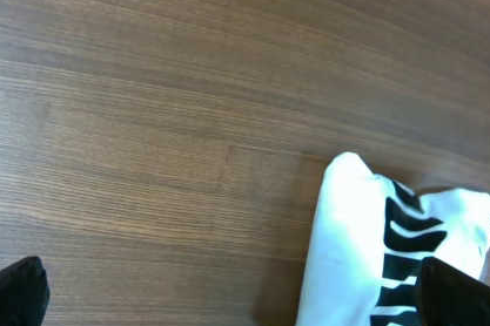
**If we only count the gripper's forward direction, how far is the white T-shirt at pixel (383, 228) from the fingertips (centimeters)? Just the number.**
24.2

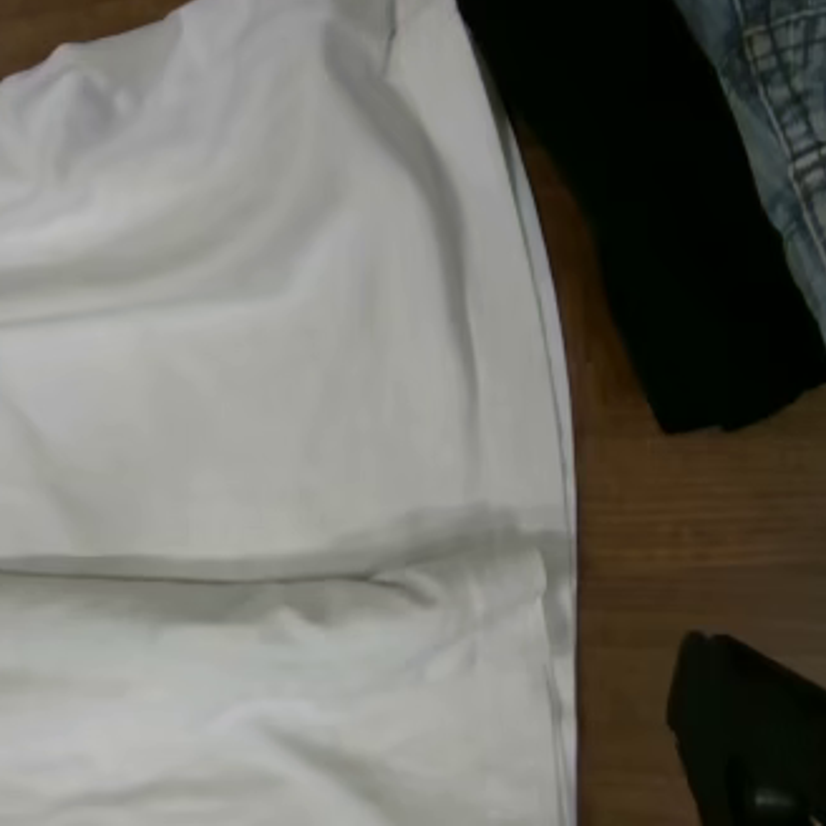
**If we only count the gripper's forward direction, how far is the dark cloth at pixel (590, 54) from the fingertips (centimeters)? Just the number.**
19.6

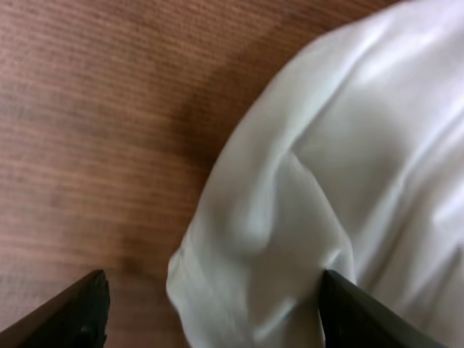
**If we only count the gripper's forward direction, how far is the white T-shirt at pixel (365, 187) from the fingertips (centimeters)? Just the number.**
2.5

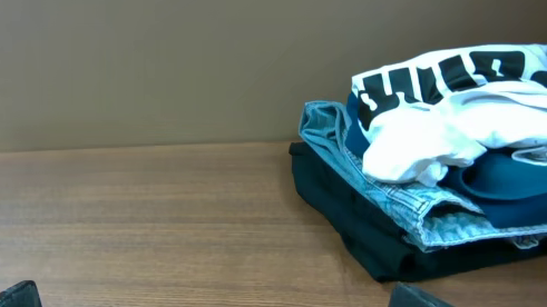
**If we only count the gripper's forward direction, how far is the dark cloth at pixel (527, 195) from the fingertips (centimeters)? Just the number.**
17.3

